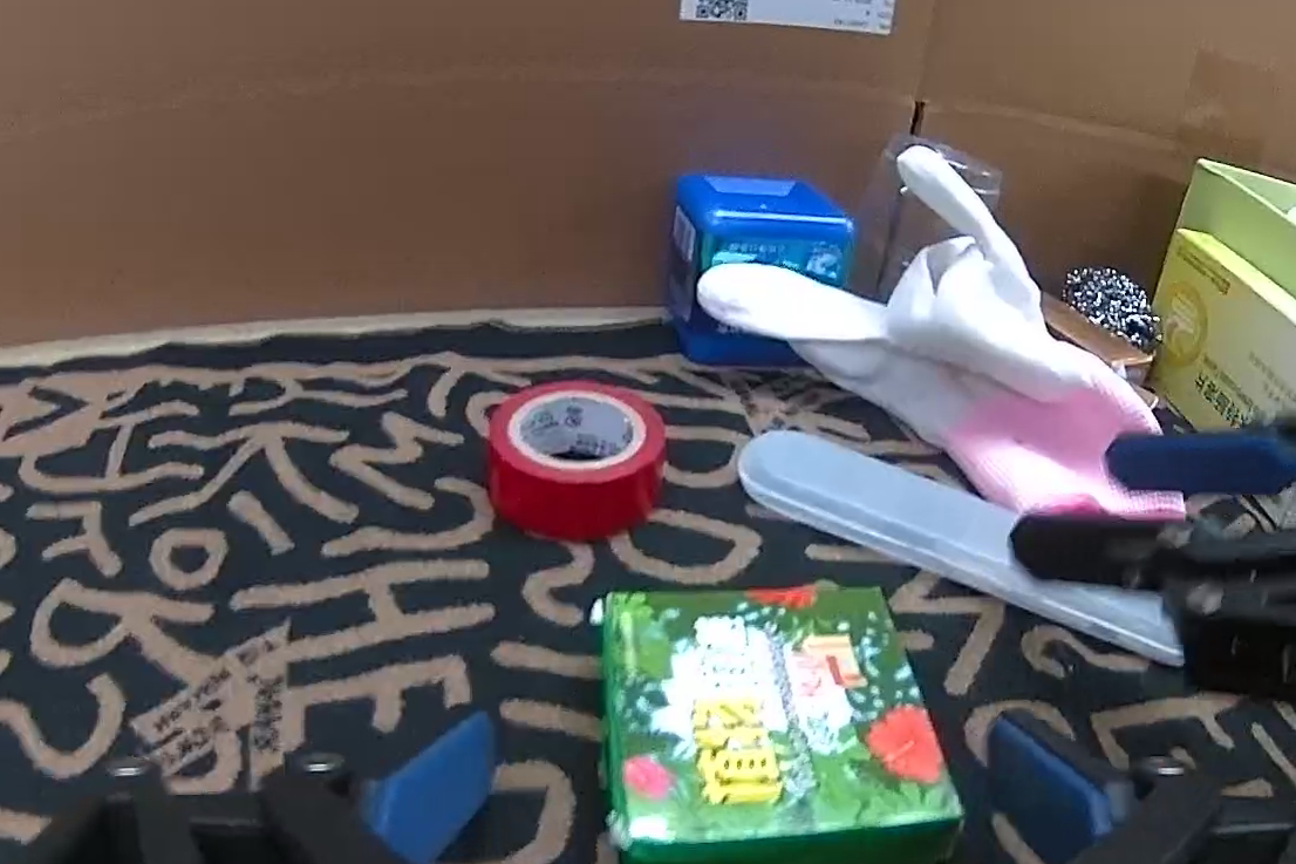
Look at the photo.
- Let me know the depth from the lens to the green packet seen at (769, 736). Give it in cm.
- 15.4 cm from the camera.
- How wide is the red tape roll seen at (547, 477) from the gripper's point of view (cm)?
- I'd estimate 4.4 cm.
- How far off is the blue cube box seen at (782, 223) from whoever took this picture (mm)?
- I'd say 277 mm.
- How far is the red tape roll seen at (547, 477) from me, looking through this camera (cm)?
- Estimated at 20.8 cm.
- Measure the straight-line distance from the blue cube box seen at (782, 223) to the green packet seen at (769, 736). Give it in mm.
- Approximately 183 mm.
